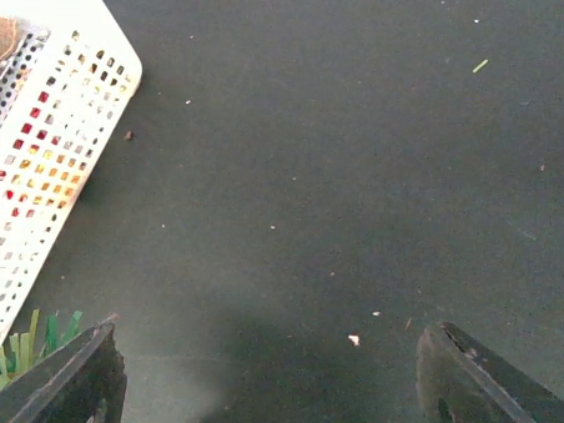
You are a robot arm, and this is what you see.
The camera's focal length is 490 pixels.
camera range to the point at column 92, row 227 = 35.6 cm.
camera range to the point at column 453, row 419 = 8.4 cm.
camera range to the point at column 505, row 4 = 27.0 cm.
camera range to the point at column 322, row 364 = 27.0 cm.
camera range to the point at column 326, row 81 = 30.5 cm.
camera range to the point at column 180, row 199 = 33.0 cm.
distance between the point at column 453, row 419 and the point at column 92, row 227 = 32.0 cm.
